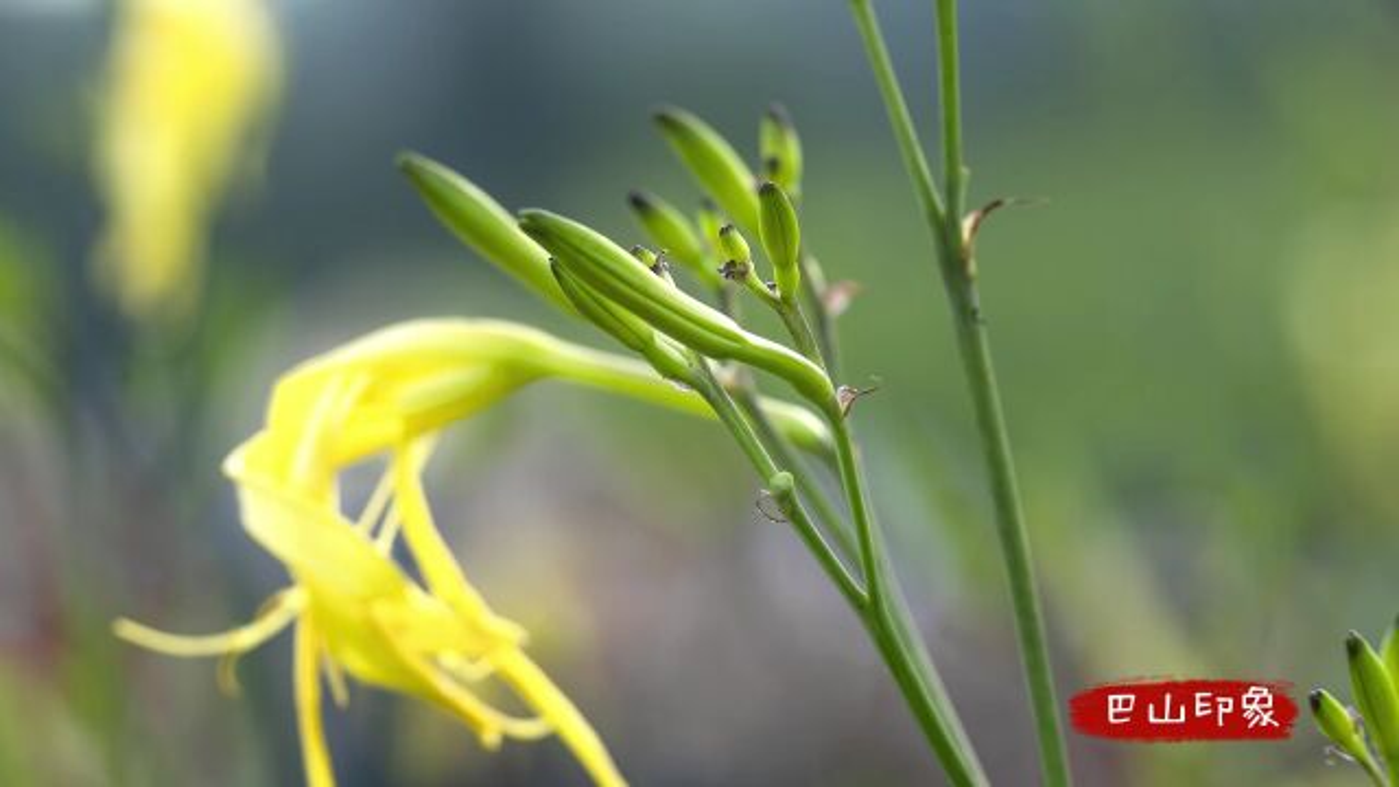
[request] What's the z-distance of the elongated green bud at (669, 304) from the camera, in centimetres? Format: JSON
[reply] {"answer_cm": 37.9}
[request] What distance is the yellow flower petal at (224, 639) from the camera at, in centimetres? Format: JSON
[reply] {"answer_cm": 48.9}
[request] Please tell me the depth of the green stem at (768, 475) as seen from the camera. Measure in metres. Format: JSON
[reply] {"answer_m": 0.380}
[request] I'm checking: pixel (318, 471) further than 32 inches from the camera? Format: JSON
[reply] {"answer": false}
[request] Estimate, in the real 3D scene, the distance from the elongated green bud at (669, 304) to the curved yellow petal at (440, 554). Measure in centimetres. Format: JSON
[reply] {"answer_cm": 10.0}
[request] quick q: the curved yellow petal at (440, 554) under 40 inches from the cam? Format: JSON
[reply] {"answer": true}
